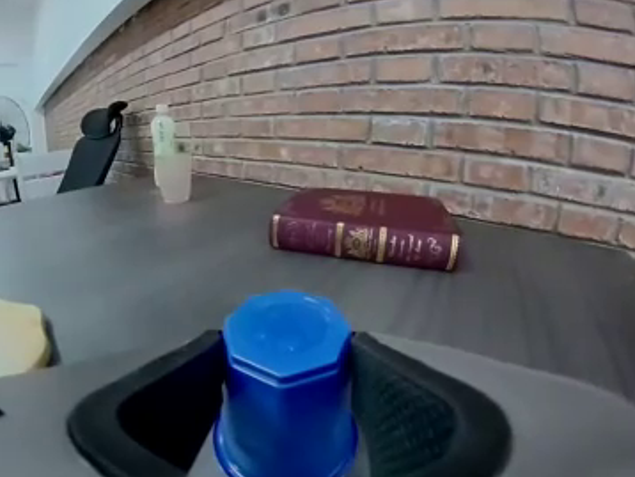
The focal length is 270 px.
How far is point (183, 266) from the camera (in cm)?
28.9
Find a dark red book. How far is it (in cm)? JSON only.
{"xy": [380, 227], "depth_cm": 28.4}
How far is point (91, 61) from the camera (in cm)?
144.9
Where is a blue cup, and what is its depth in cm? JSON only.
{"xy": [286, 437], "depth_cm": 8.1}
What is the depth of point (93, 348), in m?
0.161
